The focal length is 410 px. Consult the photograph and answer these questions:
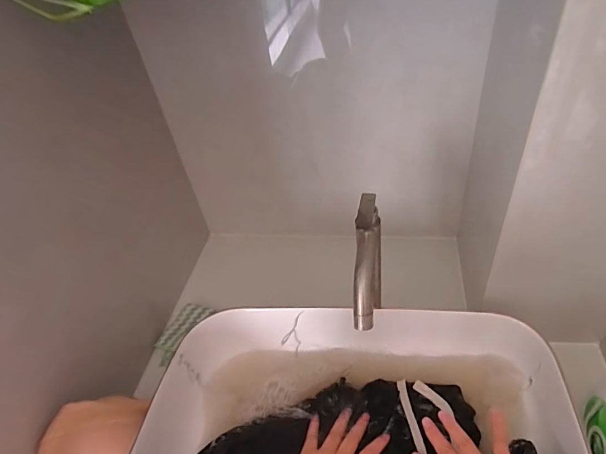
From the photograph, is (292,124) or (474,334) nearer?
(474,334)

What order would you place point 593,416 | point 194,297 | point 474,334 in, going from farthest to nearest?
point 194,297, point 474,334, point 593,416

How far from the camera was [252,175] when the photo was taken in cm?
82.6

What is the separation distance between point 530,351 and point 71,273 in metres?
0.693

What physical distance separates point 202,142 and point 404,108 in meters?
0.369

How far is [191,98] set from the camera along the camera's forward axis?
769 millimetres

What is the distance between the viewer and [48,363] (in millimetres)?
679

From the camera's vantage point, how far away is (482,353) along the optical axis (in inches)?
21.60

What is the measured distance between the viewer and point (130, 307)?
79.0 centimetres

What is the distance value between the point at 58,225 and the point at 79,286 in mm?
106

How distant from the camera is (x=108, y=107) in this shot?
2.296ft

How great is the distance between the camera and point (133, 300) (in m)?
0.799

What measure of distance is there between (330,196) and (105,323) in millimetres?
455

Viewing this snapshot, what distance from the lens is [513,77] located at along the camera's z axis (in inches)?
24.54

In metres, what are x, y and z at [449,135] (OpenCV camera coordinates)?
(0.262, -0.159, 0.717)

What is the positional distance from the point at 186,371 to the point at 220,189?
0.389 m

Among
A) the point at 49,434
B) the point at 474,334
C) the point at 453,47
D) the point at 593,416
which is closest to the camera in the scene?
the point at 593,416

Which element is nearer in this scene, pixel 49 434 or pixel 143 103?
pixel 49 434

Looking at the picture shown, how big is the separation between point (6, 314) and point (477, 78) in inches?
30.03

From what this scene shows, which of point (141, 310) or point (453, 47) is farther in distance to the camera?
point (141, 310)

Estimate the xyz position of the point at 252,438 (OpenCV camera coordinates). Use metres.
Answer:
(-0.063, 0.267, 0.508)

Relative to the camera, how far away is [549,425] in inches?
17.48

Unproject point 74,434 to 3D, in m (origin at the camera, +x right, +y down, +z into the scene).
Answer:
(-0.256, 0.238, 0.491)
